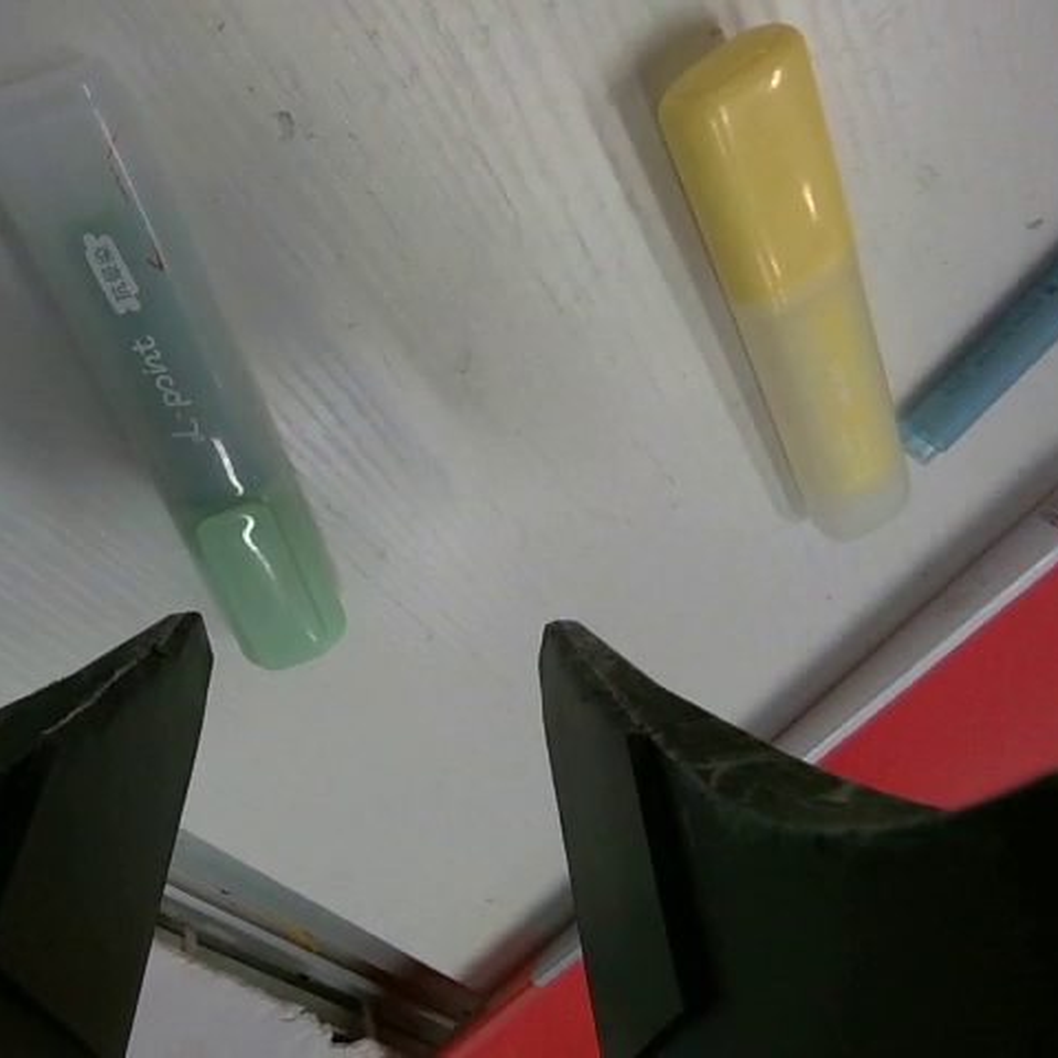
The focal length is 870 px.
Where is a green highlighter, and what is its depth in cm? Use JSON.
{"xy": [73, 170], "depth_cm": 12.5}
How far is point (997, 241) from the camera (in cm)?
17.6
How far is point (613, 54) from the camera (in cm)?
14.0
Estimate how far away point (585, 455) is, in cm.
18.7
